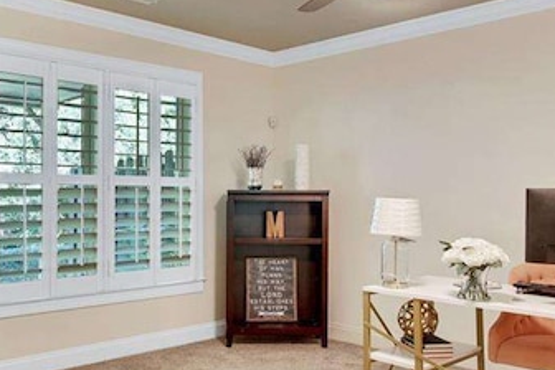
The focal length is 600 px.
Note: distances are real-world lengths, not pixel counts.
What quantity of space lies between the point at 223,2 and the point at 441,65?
1631 millimetres

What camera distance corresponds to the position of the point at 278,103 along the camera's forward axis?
539 centimetres

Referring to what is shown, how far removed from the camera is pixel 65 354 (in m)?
3.85

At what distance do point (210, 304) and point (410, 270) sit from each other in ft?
5.28

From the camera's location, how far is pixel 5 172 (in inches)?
140

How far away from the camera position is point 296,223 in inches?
199

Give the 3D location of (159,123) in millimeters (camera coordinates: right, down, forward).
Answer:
(-911, -474, 4510)

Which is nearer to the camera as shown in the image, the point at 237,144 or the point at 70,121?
the point at 70,121

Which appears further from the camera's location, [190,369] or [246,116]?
[246,116]

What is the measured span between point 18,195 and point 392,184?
2709mm

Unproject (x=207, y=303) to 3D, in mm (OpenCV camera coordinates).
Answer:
(-584, 974, 4853)

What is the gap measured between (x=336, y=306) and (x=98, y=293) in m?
1.97

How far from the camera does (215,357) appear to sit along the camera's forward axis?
4273mm

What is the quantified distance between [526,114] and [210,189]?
7.72ft

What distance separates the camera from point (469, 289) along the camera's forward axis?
2802 mm

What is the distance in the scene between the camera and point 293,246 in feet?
16.5

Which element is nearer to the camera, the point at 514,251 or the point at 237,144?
the point at 514,251

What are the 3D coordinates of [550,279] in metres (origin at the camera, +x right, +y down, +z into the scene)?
(1.43, 0.51, 3.33)

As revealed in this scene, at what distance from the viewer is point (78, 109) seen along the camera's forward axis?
3.97 m

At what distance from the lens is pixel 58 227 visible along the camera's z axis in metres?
3.81

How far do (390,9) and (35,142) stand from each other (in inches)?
100
